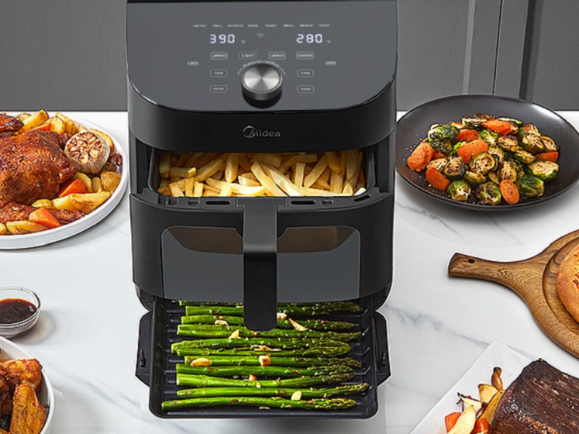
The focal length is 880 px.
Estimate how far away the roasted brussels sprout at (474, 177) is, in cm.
187.3
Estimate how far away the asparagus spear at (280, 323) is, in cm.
141.4
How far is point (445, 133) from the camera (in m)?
1.971
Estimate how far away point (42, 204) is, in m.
1.831
